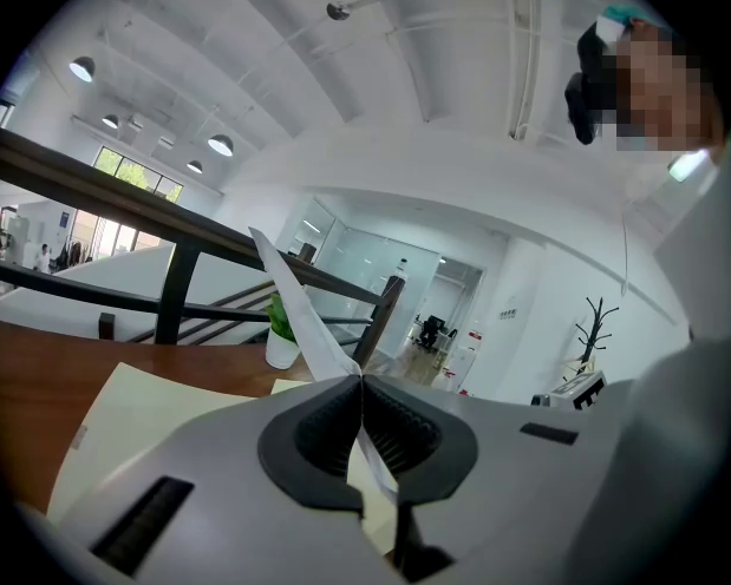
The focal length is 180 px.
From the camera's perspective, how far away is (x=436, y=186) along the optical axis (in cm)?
169.7

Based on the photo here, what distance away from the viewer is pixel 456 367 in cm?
235.3

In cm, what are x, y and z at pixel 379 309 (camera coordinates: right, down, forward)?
(12.6, 15.3, 157.1)

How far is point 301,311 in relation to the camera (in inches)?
4.87

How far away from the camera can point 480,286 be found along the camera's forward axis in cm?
296.4

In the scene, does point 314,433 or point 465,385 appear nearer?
point 314,433

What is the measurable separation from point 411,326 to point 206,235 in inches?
135.21

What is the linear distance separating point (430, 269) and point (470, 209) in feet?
6.518

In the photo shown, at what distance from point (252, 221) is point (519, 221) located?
422.9 cm

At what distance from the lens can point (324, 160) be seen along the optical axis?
2.512 metres

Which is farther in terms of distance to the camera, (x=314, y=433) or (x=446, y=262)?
(x=446, y=262)

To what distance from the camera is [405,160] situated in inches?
74.98

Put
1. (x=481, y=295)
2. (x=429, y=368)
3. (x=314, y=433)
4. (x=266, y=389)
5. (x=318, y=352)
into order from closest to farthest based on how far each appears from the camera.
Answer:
(x=314, y=433)
(x=318, y=352)
(x=266, y=389)
(x=481, y=295)
(x=429, y=368)

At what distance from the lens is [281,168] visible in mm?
2961

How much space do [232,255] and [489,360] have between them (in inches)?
92.29

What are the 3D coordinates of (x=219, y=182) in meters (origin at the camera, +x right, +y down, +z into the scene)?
(-3.819, -2.903, 3.384)

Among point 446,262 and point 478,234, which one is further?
point 446,262

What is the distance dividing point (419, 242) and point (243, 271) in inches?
125.61

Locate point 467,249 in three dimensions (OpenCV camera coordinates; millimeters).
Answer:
(1983, -839, 3166)

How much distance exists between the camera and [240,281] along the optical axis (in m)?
1.882

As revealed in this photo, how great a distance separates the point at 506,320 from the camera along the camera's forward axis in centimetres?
172.7

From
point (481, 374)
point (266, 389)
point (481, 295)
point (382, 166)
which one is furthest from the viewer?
point (481, 295)

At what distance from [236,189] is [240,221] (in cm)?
131.3
